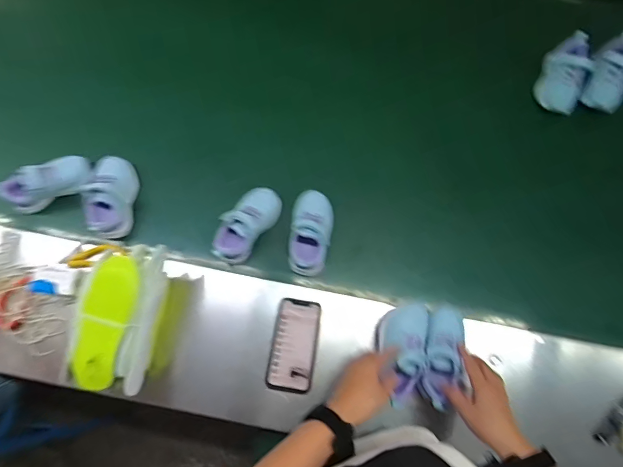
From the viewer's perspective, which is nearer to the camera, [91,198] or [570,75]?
[91,198]

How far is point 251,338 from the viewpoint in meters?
1.423

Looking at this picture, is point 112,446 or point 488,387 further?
point 112,446

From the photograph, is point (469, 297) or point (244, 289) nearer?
point (469, 297)

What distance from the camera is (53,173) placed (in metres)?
0.716

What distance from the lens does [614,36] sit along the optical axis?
75.7cm

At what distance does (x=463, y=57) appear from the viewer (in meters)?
0.788

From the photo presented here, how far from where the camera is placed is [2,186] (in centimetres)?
69.9

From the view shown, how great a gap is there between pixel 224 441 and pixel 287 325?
2.710ft

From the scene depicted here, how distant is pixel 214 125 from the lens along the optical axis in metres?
0.774

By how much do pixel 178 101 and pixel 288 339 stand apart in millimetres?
515

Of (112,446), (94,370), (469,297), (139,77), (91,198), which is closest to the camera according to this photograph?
(94,370)

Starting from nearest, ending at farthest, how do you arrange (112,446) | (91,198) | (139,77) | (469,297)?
(91,198)
(139,77)
(469,297)
(112,446)

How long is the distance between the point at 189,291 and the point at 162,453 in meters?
0.836

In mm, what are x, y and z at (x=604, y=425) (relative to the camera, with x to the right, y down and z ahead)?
(498, 326, 657)

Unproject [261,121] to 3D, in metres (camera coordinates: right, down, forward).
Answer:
(-0.096, -0.215, 0.738)

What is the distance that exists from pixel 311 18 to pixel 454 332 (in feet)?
1.805

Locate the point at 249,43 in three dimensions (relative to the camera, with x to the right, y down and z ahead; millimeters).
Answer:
(-111, -339, 687)

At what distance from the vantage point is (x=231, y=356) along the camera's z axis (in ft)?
4.645

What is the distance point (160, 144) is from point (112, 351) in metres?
0.447

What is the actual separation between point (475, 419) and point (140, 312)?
1.597ft

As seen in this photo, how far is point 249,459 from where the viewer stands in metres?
1.255

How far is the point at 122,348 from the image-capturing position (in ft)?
1.775
